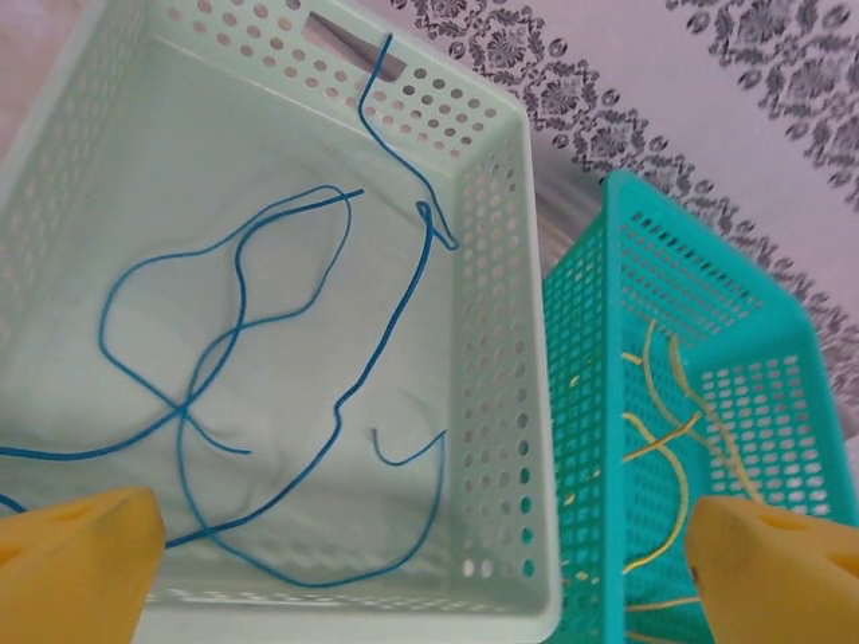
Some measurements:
Need depth of the pale green basket at pixel <517, 336> from the camera. Use centimeters.
Answer: roughly 31.0 cm
Must the jaws be moved left so they line up with the pale green basket at pixel <517, 336>? (Y/N)
Answer: N
